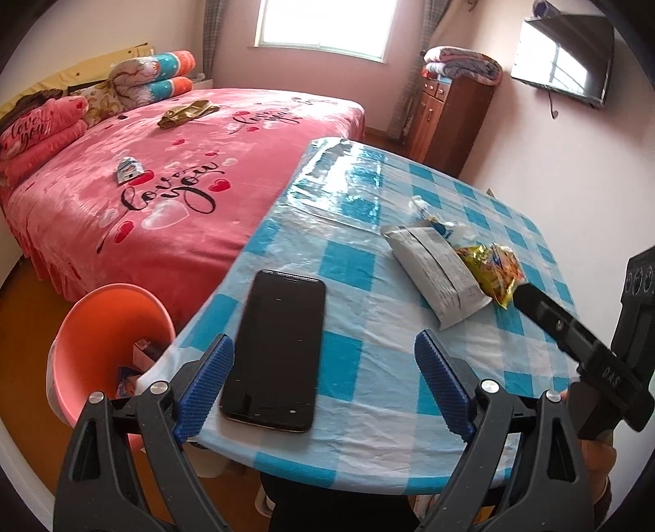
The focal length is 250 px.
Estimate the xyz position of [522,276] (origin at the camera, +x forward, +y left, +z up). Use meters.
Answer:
(0.307, -0.314, -0.014)

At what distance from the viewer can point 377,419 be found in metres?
0.165

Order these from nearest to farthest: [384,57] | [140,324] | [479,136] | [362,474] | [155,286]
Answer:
1. [362,474]
2. [140,324]
3. [155,286]
4. [479,136]
5. [384,57]

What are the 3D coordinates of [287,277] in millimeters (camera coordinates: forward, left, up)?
(232, 34, -9)

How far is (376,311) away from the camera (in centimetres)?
23.3

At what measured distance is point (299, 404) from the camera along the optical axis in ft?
0.517

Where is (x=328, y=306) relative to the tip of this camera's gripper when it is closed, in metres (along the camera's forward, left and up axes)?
(0.097, -0.004, -0.001)

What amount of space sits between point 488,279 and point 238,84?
3139 millimetres

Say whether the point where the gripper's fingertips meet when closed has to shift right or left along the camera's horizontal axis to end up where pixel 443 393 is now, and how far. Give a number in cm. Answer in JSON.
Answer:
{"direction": "right", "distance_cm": 4.5}

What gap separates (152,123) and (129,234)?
915 mm

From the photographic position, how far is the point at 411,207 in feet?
1.237

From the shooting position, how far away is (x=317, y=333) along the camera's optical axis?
200 mm

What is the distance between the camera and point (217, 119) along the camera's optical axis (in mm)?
861

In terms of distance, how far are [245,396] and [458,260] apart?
10.84 inches

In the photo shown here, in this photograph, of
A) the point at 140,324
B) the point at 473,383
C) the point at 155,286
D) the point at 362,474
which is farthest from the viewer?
the point at 155,286

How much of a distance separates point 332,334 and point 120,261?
16.70 inches

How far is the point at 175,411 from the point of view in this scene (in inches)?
2.37

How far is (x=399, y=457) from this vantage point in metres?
0.144

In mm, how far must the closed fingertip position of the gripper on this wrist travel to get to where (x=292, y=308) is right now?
85

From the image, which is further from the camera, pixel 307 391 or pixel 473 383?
pixel 307 391

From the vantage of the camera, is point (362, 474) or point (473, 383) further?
point (362, 474)

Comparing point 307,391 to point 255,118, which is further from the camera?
point 255,118

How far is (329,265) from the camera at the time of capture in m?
0.260

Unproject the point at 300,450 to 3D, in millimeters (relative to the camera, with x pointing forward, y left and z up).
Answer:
(140, 16, -127)

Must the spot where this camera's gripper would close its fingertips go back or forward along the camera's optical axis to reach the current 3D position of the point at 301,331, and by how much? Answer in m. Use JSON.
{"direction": "forward", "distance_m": 0.068}

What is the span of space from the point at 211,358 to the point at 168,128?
1123 mm

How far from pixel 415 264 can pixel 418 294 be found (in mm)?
33
